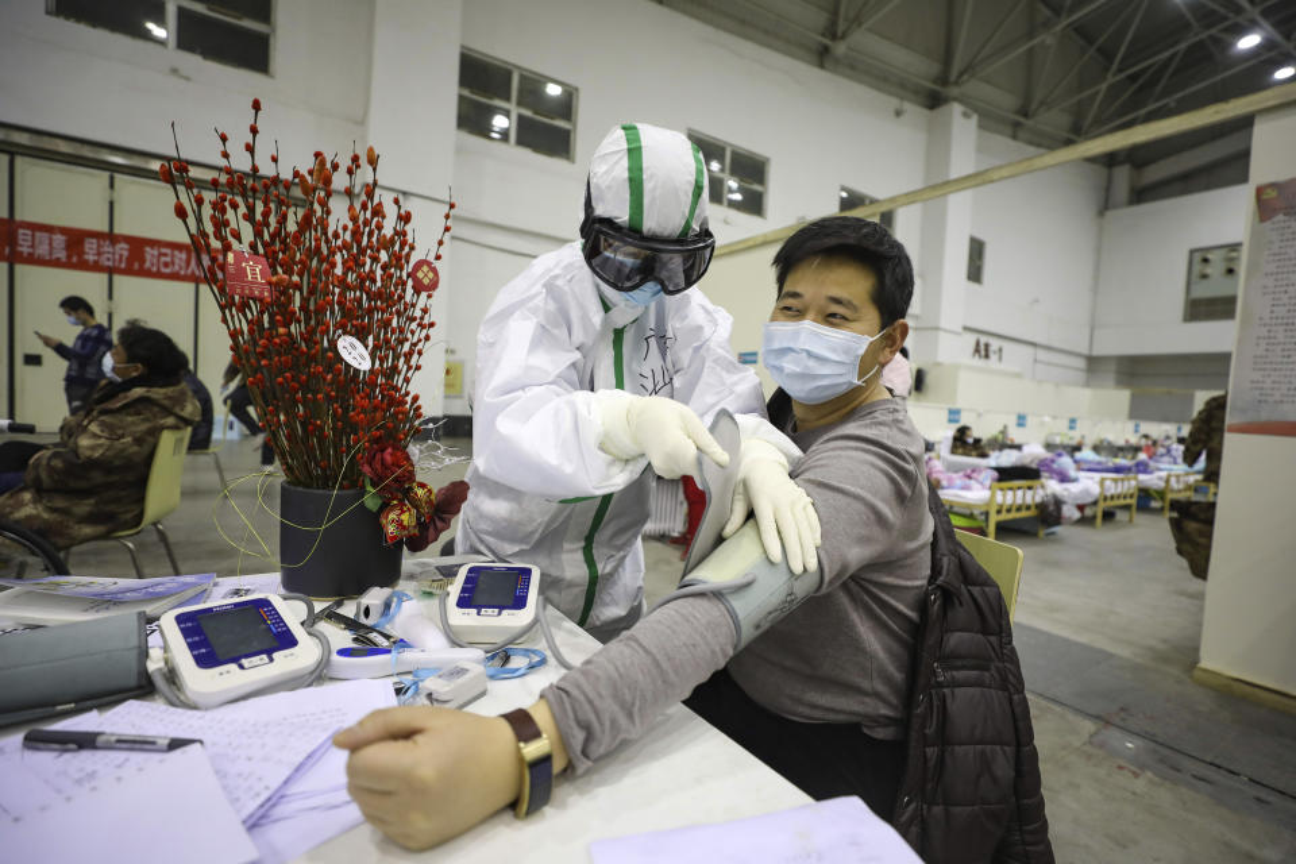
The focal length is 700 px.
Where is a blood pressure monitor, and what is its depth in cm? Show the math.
Position in the image: (235, 648)
Opposite edges: (166, 654), (316, 643)
Apparent size = √((316 − 166)² + (654 − 643)²) = 150 px
Actual size ≈ 15.8 cm
Depth = focal length × actual size ÷ apparent size = 700 × 15.8 ÷ 150 = 73.7 cm
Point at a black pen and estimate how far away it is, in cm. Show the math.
Position in the image: (100, 741)
Opposite edges: (23, 739), (201, 743)
Apparent size = √((201 − 23)² + (743 − 739)²) = 178 px
Actual size ≈ 15.5 cm
Depth = focal length × actual size ÷ apparent size = 700 × 15.5 ÷ 178 = 61.0 cm
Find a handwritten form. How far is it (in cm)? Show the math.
Position in the image: (259, 733)
Opposite edges: (105, 728), (394, 704)
Apparent size = √((394 − 105)² + (728 − 704)²) = 290 px
Actual size ≈ 27.3 cm
Depth = focal length × actual size ÷ apparent size = 700 × 27.3 ÷ 290 = 65.9 cm
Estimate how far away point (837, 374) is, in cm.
102.9
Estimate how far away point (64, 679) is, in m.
0.67
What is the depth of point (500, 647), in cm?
84.6
